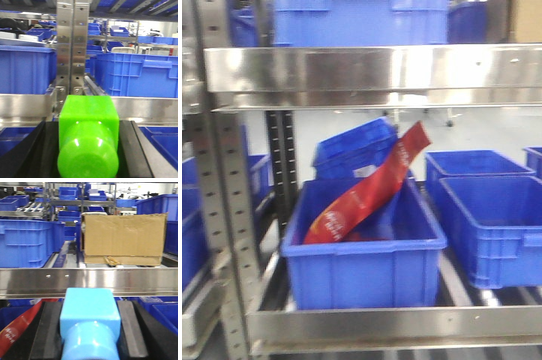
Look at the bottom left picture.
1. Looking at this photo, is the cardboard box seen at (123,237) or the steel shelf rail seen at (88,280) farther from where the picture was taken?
the cardboard box
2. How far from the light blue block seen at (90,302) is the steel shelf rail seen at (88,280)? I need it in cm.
50.7 cm
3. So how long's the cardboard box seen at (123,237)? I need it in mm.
344 mm
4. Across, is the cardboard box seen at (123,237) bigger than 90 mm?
yes
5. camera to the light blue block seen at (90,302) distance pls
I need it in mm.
99 mm
